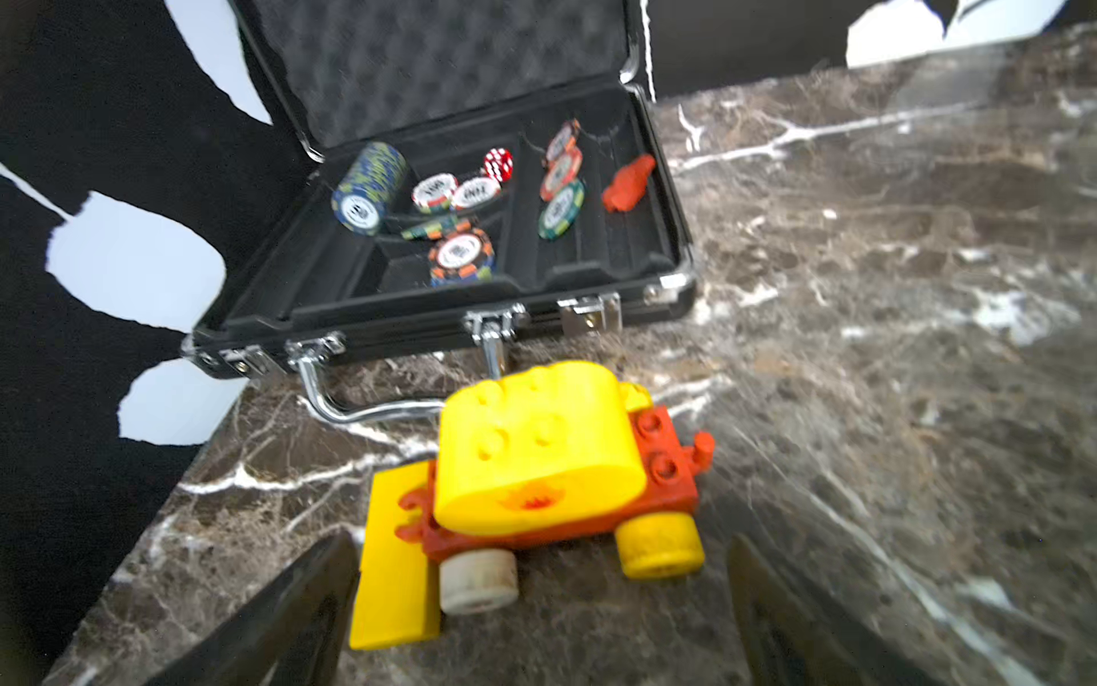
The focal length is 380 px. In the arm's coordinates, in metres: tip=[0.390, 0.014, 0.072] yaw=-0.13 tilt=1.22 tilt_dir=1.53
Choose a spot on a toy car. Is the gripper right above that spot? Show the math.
Toy car: pixel (561, 461)
Spot straight below the gripper: (575, 597)
Error right in the image ≈ 0.008 m (as if seen from straight overhead; perspective puts the point's pixel left of the landing spot)
Error up in the image ≈ 0.018 m
Image right, in the arm's axes = (cos(yaw), sin(yaw)) = (cos(-0.13), sin(-0.13)) = (0.992, -0.130)
Image up, in the arm's axes = (-sin(yaw), cos(yaw)) = (0.130, 0.992)
Move = error right * image right + error up * image up = 0.008 * (0.992, -0.130) + 0.018 * (0.130, 0.992) = (0.010, 0.017) m
New position = tip + move = (0.390, 0.014) + (0.010, 0.017) = (0.400, 0.031) m
Length of the move = sqrt(0.010^2 + 0.017^2) = 0.01972 m
Lined up (within 0.02 m)? 0.01972 < 0.02, so yes
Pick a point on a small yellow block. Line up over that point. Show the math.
Small yellow block: pixel (397, 613)
Spot straight below the gripper: (575, 597)
Error right in the image ≈ -0.061 m
Error up in the image ≈ -0.005 m
Image right, in the arm's axes = (cos(yaw), sin(yaw)) = (cos(-0.13), sin(-0.13)) = (0.992, -0.130)
Image up, in the arm's axes = (-sin(yaw), cos(yaw)) = (0.130, 0.992)
Move = error right * image right + error up * image up = -0.061 * (0.992, -0.130) + (-0.005) * (0.130, 0.992) = (-0.061, 0.003) m
New position = tip + move = (0.390, 0.014) + (-0.061, 0.003) = (0.329, 0.017) m
Length of the move = sqrt((-0.061)^2 + 0.003^2) = 0.061 m
Already lined up (within 0.02 m)? 0.061 >= 0.02, so no
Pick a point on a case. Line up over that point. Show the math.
Case: pixel (447, 79)
Spot straight below the gripper: (575, 597)
Error right in the image ≈ -0.073 m
Error up in the image ≈ 0.329 m
Image right, in the arm's axes = (cos(yaw), sin(yaw)) = (cos(-0.13), sin(-0.13)) = (0.992, -0.130)
Image up, in the arm's axes = (-sin(yaw), cos(yaw)) = (0.130, 0.992)
Move = error right * image right + error up * image up = -0.073 * (0.992, -0.130) + 0.329 * (0.130, 0.992) = (-0.030, 0.336) m
New position = tip + move = (0.390, 0.014) + (-0.030, 0.336) = (0.360, 0.350) m
Length of the move = sqrt((-0.030)^2 + 0.336^2) = 0.337 m
Already lined up (within 0.02 m)? 0.337 >= 0.02, so no
